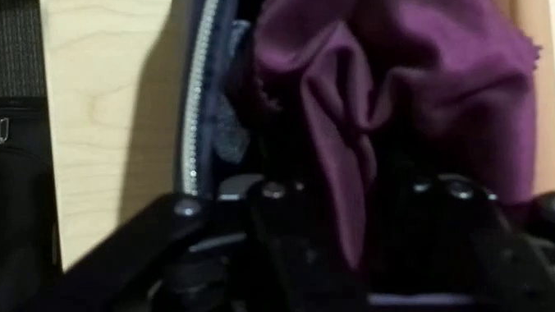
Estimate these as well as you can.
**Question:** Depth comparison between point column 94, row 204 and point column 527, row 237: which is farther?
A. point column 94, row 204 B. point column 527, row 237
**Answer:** A

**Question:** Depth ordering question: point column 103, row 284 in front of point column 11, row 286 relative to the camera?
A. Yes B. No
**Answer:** A

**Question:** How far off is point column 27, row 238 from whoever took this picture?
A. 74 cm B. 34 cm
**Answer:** A

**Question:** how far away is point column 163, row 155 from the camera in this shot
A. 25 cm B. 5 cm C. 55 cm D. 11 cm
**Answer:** A

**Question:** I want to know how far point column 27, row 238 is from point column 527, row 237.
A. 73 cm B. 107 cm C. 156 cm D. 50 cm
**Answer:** A

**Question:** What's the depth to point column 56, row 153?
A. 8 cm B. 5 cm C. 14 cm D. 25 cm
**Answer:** D

